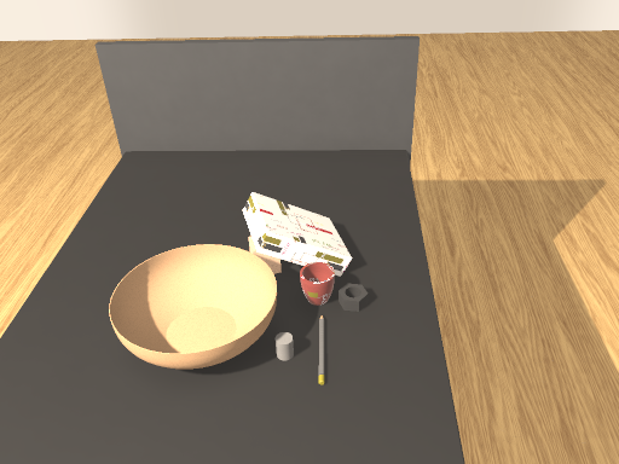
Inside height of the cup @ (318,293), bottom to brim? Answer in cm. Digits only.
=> 4.8
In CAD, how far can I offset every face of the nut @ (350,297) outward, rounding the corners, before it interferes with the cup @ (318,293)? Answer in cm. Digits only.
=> 0.9
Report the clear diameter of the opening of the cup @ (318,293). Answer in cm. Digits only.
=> 4.4
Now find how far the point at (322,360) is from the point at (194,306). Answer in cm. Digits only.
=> 22.4
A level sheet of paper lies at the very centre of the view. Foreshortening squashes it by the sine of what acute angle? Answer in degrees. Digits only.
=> 35
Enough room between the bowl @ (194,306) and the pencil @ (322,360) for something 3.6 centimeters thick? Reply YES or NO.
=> YES
